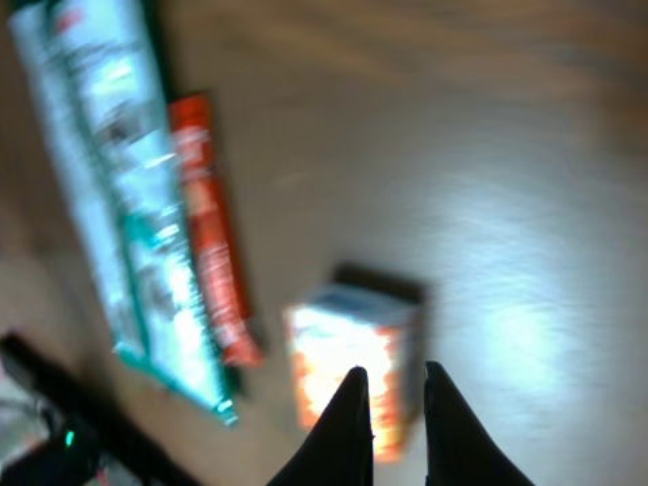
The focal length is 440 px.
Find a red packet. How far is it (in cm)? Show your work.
Position in the image: (215, 247)
Opposite edges: (184, 97), (239, 363)
Apparent span = √((239 - 184)² + (363 - 97)²) = 272 px
Physical span ≈ 15.7 cm
Distance from the camera = focal length · physical span / apparent span = 440 · 15.7 / 272 = 25.4 cm
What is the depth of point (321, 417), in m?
0.070
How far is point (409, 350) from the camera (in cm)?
19.5
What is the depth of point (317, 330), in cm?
18.9
